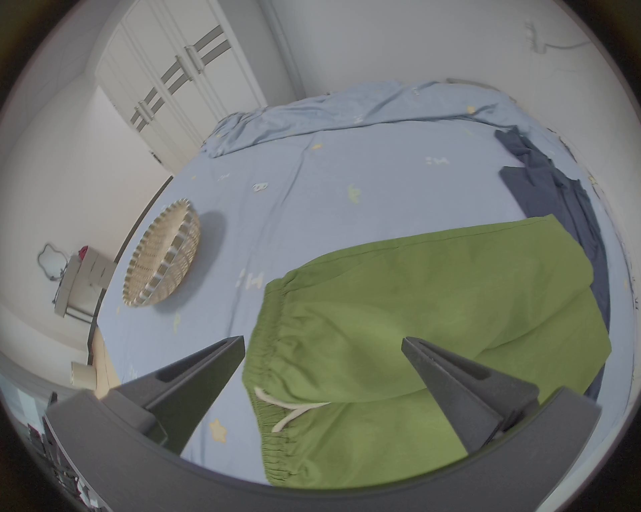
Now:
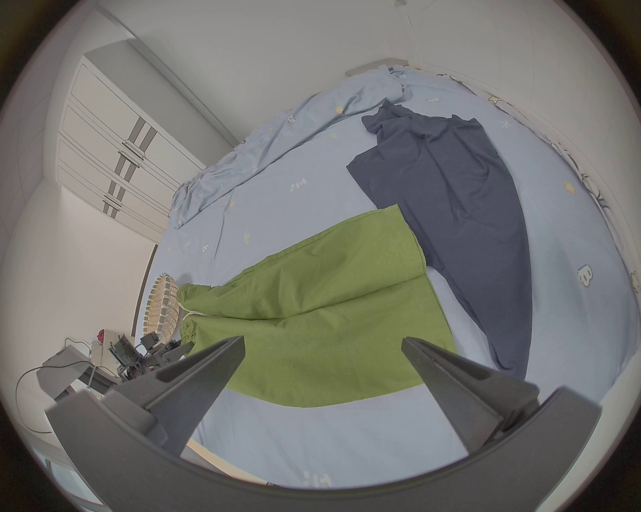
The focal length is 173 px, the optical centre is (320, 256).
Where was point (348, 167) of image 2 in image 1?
[499, 173]
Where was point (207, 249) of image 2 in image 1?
[266, 189]
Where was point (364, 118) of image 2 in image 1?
[497, 132]
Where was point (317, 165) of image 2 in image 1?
[458, 152]
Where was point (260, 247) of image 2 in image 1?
[387, 216]
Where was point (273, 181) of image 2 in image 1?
[392, 142]
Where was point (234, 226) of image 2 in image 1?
[325, 172]
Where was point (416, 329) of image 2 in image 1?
[562, 372]
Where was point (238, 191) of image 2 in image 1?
[326, 136]
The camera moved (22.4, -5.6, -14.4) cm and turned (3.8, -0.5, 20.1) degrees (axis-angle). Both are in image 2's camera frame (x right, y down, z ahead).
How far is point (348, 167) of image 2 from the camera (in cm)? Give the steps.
In image 1: (499, 173)
Lens distortion: too large to triangulate
Depth by eye ≈ 38.3 cm
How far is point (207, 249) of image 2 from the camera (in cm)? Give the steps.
In image 1: (266, 189)
Lens distortion: too large to triangulate
Depth by eye ≈ 53.5 cm
